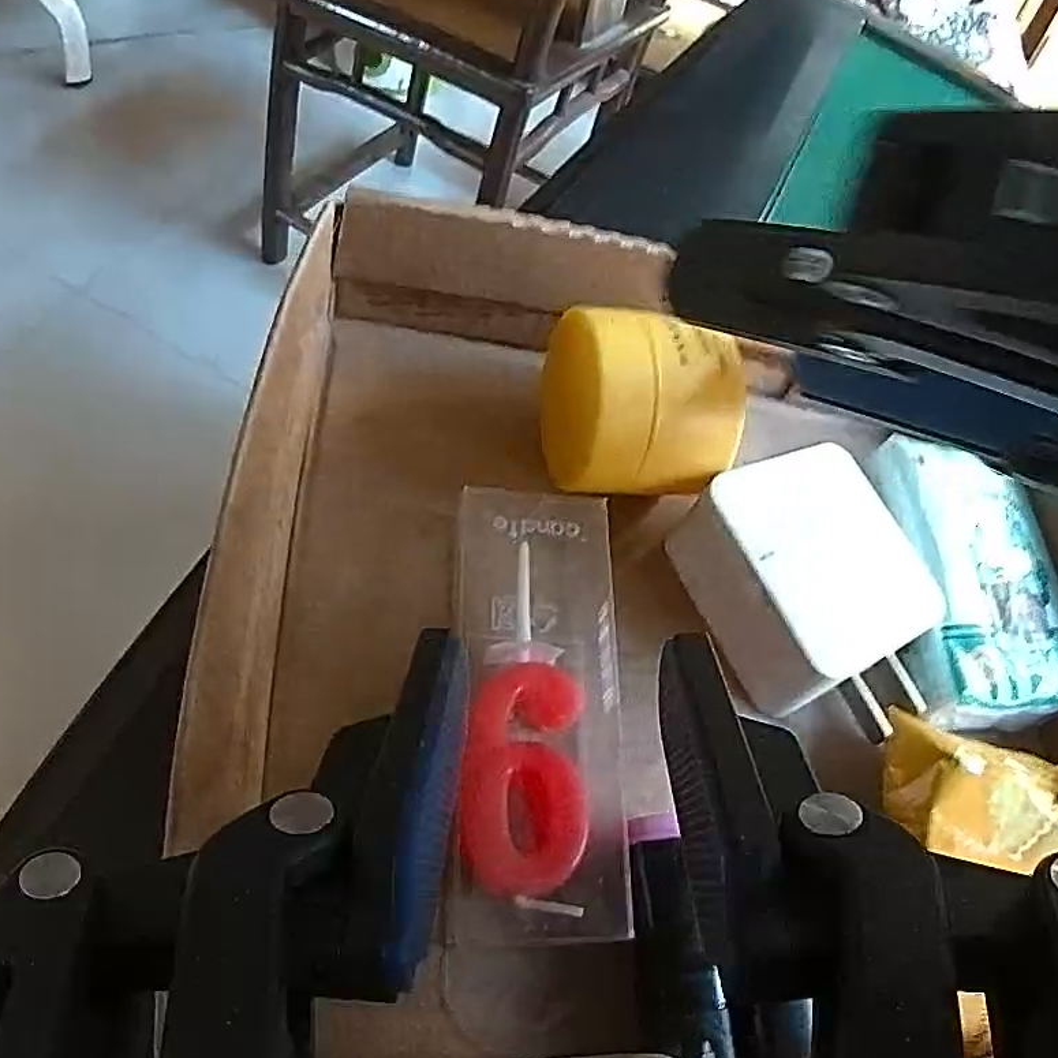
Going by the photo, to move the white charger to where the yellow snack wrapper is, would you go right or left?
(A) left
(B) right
(B)
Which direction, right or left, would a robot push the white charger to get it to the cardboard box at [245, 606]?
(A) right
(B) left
(B)
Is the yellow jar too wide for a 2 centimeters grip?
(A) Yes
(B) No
(A)
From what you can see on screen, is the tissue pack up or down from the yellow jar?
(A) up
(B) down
(B)
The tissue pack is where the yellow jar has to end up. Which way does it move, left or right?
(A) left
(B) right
(B)
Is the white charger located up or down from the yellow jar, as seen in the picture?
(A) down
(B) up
(A)
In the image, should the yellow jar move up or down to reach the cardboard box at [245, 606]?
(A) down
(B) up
(A)
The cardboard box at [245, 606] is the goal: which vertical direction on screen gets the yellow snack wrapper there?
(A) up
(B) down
(A)
